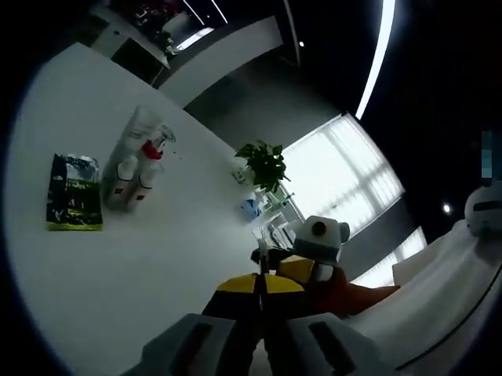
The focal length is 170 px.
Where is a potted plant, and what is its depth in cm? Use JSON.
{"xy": [265, 164], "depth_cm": 106.1}
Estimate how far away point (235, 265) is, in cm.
48.3
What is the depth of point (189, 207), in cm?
46.1
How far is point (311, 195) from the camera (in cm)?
237.1
